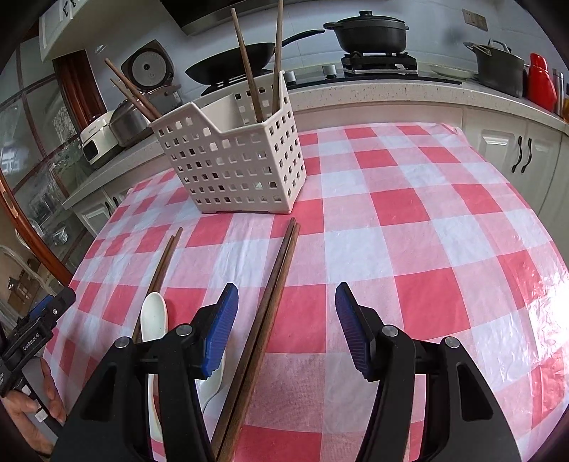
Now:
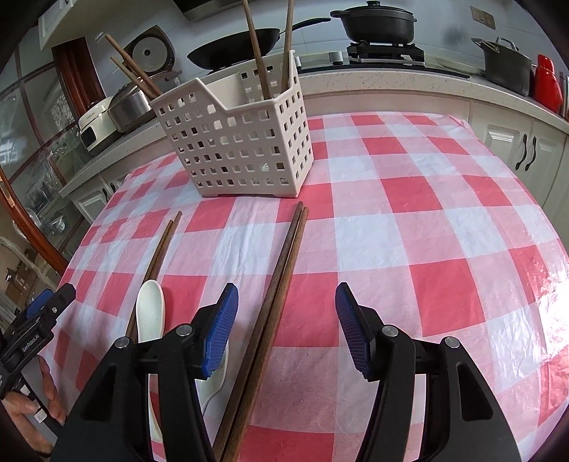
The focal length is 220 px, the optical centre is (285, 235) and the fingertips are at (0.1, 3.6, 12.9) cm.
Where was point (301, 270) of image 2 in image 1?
[292, 283]
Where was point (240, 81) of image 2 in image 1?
[234, 102]
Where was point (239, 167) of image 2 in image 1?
[234, 186]
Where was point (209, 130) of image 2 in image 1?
[205, 151]
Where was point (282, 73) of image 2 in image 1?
[273, 94]
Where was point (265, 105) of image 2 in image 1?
[256, 129]
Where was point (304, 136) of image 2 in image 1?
[296, 154]
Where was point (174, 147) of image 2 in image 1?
[174, 167]
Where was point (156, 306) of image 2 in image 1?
[159, 317]
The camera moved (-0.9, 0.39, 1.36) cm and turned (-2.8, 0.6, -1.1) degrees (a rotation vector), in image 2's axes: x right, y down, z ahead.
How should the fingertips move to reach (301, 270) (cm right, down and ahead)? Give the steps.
Match in image 1: (292, 283)
Lens distortion: small
With the camera's turn undone = (292, 283) rotated by (2.8, -0.6, 1.1) degrees = (289, 272)
Disparity in x = 289 - 301 = -12 px
Pixels from centre = 289 - 285 = 4 px
Depth = (focal length * move right - pixels from centre * move ahead) / disparity = (220 * (-0.9) - 4 * 1.36) / (-12) = (-198 - 5.44) / (-12) = -203.44 / (-12) = 17.0 cm
Right of the camera = (x - centre x) * depth / focal length = (301 - 285) * 17.0 / 220 = 1.2 cm
Down from the camera = (y - centre y) * depth / focal length = (270 - 235) * 17.0 / 220 = 2.7 cm
From the fingertips = (right, down, depth) - fingertips = (1.2, 2.7, 17.0) - (0.1, 3.6, 12.9) = (1.1, -0.9, 4.1) cm
Would closing now pinch that exact spot? no
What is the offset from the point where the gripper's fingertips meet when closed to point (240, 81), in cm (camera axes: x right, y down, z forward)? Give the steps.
Match in image 1: (234, 102)
Lens distortion: too large to triangulate
Estimated depth: about 20.6 cm
Right of the camera: about -5.2 cm
Down from the camera: about -17.8 cm
From the fingertips = (right, down, depth) - fingertips = (-5.2, -17.8, 20.6) - (0.1, 3.6, 12.9) = (-5.3, -21.4, 7.7) cm
Would closing now pinch that exact spot? no
